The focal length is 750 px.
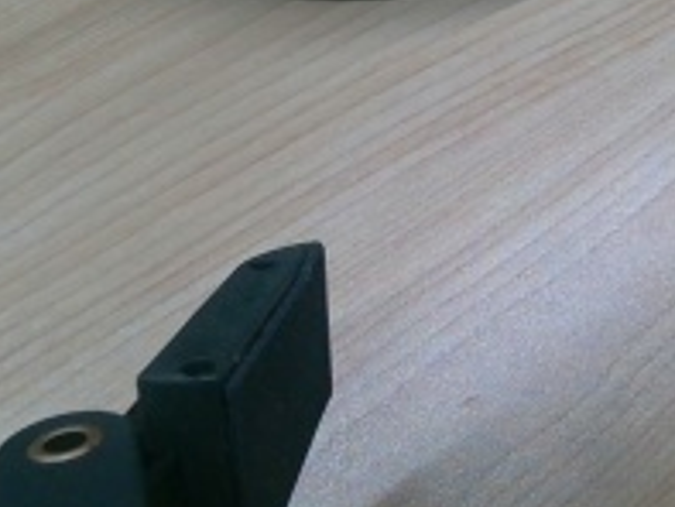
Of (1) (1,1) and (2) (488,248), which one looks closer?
(2) (488,248)

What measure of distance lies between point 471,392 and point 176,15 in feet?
0.440

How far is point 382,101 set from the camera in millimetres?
176

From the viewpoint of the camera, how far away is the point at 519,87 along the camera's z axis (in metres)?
0.172

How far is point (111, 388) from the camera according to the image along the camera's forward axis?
0.143m

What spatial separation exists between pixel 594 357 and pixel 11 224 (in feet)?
0.403

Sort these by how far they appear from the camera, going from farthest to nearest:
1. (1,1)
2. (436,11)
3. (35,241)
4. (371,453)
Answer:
(1,1) → (436,11) → (35,241) → (371,453)

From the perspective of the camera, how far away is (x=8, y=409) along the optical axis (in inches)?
5.66

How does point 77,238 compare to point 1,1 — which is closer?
point 77,238

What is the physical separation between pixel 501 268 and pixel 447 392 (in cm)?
2.8

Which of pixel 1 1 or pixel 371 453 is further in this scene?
pixel 1 1

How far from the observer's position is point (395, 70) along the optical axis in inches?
7.15

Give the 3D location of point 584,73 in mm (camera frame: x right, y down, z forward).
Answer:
(59, -43, 171)

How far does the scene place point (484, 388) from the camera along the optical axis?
0.129m

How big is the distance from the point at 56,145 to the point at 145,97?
0.074 feet

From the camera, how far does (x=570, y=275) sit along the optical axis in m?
0.139

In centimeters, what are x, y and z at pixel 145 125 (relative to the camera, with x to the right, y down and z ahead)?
(-4.3, -3.0, 18.3)

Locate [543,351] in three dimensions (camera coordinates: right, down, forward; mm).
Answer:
(37, 18, 131)

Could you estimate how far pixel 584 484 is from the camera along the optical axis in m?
0.115

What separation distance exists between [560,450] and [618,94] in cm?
8.9

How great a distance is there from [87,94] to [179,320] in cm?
7.4

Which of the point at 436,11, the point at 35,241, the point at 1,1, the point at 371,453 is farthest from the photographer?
the point at 1,1

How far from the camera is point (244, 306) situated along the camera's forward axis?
0.084 meters
